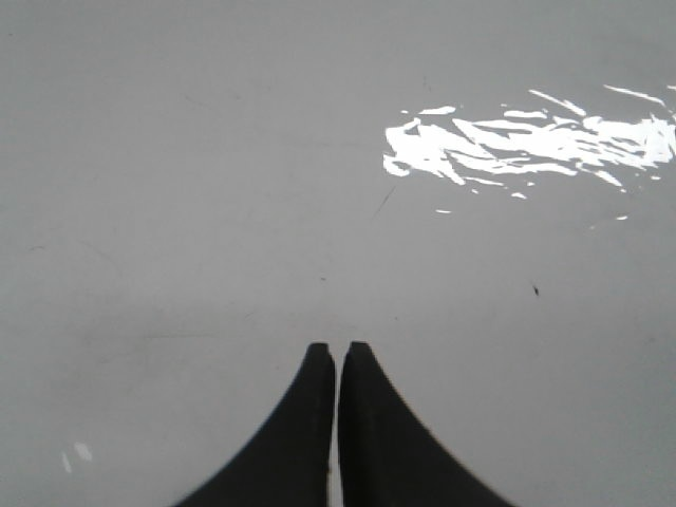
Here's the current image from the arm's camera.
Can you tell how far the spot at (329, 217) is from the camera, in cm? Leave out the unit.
21.4
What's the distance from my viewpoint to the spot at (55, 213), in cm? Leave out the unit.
21.3
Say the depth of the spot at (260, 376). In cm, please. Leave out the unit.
19.3
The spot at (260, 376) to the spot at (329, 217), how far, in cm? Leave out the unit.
6.8
